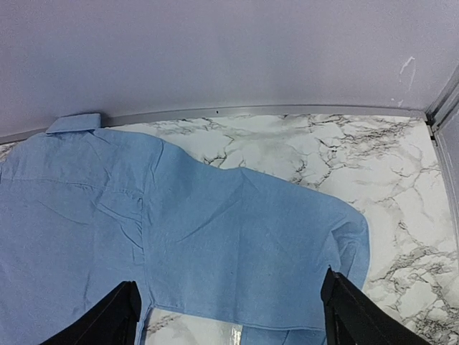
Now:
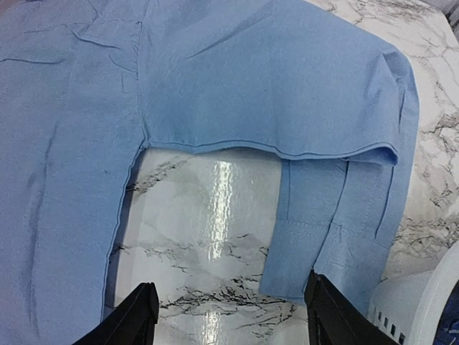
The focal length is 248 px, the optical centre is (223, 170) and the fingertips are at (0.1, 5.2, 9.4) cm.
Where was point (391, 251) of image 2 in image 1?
out of view
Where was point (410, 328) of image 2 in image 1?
out of view
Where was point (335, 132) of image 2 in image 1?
[278, 307]
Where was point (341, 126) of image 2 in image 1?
[284, 302]
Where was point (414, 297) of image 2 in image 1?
out of view
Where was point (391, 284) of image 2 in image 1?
out of view
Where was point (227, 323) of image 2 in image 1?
out of view
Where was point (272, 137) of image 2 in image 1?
[231, 313]
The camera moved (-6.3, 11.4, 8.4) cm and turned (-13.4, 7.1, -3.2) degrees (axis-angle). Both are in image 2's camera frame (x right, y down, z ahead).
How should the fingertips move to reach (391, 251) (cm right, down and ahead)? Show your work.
Same point in image 1: out of view, so can't triangulate
Depth by eye ≈ 16.2 cm
Right of the camera ≈ 13.7 cm
Down from the camera ≈ 6.6 cm
From the fingertips = (right, down, depth) - fingertips = (13.7, 6.6, 16.2) - (0.1, 5.2, 9.4) = (13.6, 1.4, 6.8) cm
If I closed now, would that point be between the fingertips? no
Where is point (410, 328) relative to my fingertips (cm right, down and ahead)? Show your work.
Same point in image 1: out of view, so can't triangulate
Depth by eye ≈ 7.6 cm
Right of the camera ≈ 8.8 cm
Down from the camera ≈ 7.4 cm
From the fingertips = (right, down, depth) - fingertips = (8.8, 7.4, 7.6) - (0.1, 5.2, 9.4) = (8.7, 2.2, -1.8) cm
If I closed now, would that point be between the fingertips? no
